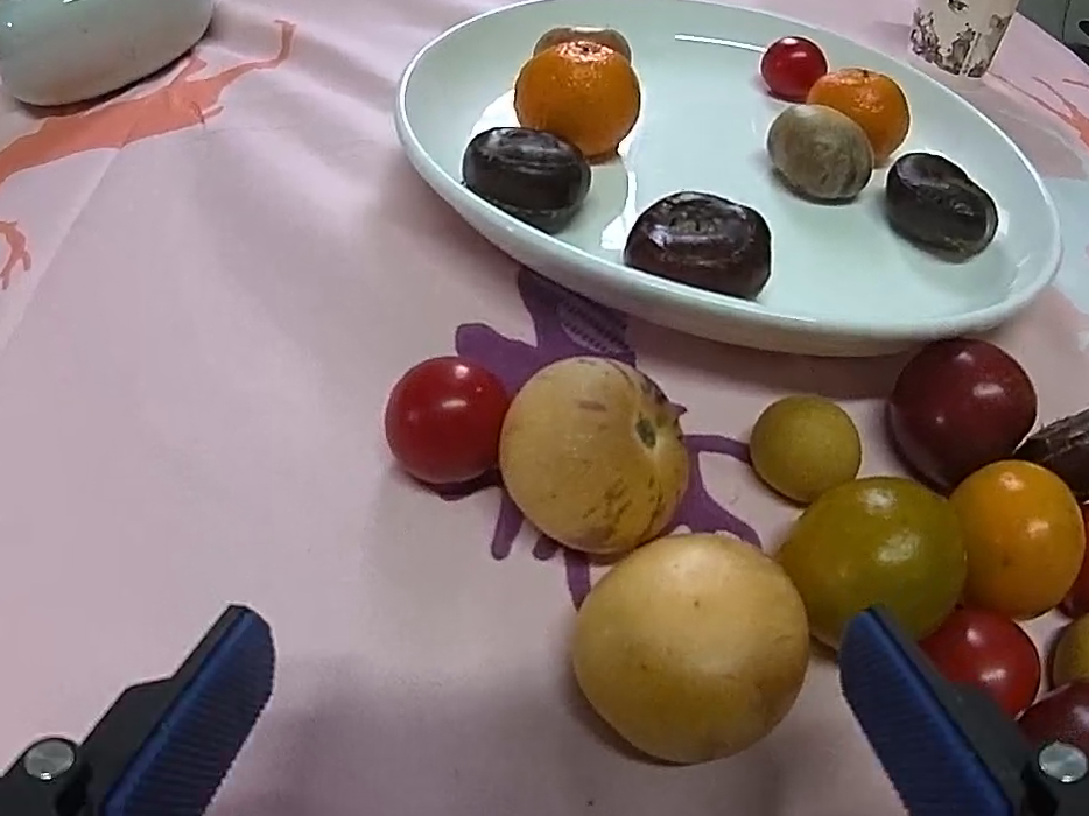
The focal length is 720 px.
Carrying the small yellow-green fruit seen at (806, 445) to the pale green lidded ceramic jar means a horizontal move to the left in the frame.
If the robot picked up the pale green lidded ceramic jar, it would carry it to the green-yellow round fruit seen at (876, 560) by moving it to the right in the frame.
direction to move the large pale yellow round fruit seen at (689, 647) to reach the pale green lidded ceramic jar, left or right: left
From the pale green lidded ceramic jar seen at (99, 7), the spot where the deep red round fruit seen at (961, 410) is lies, in the camera's frame, 33 centimeters right, 20 centimeters down and 11 centimeters back.
Left/right direction to push the large pale yellow round fruit seen at (689, 647) to the red tomato seen at (445, 417): left.
If the robot picked up the white patterned paper cup, it would carry it to the speckled yellow apple-like fruit seen at (595, 455) by moving it to the left in the frame.
Sliding the speckled yellow apple-like fruit seen at (595, 455) over to the white oval plate seen at (1007, 215) would move it in the image in this vertical direction: up.
The tan round fruit seen at (819, 152), compared to the white oval plate seen at (1007, 215), appears on the left side in the image.
